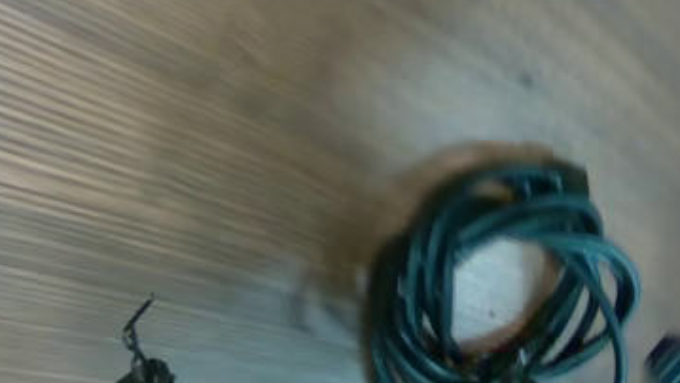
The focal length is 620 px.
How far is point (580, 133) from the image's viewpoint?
28.2cm

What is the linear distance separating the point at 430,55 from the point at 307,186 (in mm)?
67

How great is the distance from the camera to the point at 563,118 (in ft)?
0.899

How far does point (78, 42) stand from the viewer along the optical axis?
0.167 m

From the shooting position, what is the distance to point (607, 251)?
282 mm

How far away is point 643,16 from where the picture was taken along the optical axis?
0.917 ft

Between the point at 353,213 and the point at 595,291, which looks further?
the point at 595,291

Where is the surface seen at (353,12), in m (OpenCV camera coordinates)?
(0.004, -0.060, 0.205)

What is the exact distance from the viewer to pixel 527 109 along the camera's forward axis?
0.261 meters

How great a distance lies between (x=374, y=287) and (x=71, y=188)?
0.400 feet

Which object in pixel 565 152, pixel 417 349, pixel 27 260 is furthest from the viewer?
pixel 565 152

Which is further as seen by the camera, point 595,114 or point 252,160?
point 595,114

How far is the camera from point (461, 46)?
233 millimetres

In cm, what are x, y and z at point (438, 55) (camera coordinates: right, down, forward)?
(3.7, -5.1, 22.8)

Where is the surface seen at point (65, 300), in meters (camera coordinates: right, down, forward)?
(-0.084, 0.033, 0.187)

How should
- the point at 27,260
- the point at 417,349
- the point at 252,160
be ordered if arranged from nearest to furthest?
the point at 27,260 → the point at 252,160 → the point at 417,349

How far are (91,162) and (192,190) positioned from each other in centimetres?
3.2

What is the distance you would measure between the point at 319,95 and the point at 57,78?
82 mm

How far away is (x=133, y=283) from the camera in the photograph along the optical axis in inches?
7.73

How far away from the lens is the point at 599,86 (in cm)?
28.0

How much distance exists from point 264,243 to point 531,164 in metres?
0.127

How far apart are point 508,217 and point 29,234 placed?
0.590 ft

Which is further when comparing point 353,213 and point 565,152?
point 565,152
